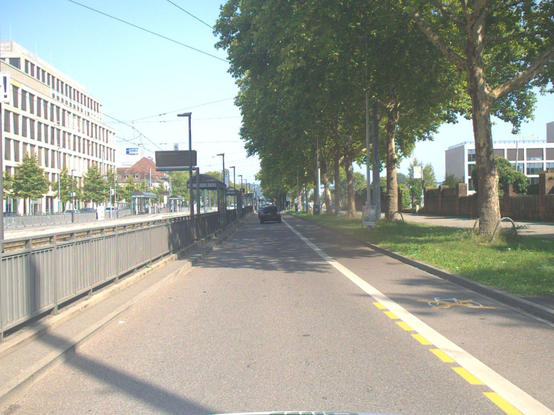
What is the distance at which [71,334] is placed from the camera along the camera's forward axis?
6358 mm

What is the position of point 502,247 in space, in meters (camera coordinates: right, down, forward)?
(6.45, 1.09, 15.92)

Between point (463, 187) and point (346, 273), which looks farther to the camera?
point (463, 187)

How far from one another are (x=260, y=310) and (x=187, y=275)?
4911mm

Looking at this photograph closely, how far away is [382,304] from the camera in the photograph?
863cm

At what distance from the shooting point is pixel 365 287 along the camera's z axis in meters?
10.4

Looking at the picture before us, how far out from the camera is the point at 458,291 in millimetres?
9890

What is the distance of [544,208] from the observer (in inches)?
1218

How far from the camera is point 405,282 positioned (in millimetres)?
11103

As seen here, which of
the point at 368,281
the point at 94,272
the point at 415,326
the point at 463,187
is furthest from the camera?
the point at 463,187

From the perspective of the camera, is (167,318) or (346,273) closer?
(167,318)

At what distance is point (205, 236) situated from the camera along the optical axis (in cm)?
2394

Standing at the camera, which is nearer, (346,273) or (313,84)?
(346,273)

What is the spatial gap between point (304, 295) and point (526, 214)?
27.7 meters

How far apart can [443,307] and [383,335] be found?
207cm

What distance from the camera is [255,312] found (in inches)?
322

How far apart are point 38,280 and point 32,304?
0.26 m

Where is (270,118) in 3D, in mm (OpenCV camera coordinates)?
(-461, -6434, 42310)

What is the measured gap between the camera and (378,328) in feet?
23.1

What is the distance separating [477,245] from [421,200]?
43.1 metres

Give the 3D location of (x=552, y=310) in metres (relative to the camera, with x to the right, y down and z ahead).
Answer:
(3.82, 1.36, 7.71)

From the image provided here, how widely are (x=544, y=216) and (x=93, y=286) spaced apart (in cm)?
2872

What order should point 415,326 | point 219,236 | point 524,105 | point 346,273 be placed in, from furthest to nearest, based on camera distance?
point 524,105 → point 219,236 → point 346,273 → point 415,326
